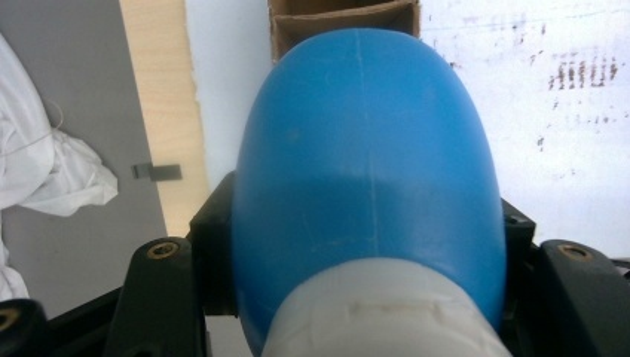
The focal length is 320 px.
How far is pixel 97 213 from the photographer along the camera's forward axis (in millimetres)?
1178

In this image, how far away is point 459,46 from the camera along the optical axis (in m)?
0.363

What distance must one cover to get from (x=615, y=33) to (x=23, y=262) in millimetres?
1797

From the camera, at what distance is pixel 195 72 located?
39.1 centimetres

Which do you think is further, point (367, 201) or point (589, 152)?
point (589, 152)

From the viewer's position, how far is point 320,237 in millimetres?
65

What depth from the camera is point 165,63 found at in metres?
0.398

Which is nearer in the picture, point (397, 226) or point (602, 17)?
point (397, 226)

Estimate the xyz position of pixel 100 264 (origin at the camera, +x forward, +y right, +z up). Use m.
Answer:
(1.253, -0.842, -0.333)

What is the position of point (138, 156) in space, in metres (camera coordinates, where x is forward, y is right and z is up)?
(1.109, -0.609, 0.076)

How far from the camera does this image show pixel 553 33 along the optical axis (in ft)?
1.165

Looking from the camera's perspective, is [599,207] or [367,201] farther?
[599,207]

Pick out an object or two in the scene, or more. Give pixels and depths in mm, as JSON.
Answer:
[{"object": "bottle", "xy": [364, 165], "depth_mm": 67}, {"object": "white cloth", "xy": [52, 170], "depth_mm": 1090}]

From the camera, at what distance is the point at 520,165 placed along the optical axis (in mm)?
397

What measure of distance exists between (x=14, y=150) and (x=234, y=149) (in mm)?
1105

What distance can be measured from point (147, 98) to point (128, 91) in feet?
2.522

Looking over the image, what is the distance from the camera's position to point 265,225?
70 millimetres

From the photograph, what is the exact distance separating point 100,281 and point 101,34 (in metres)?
0.927
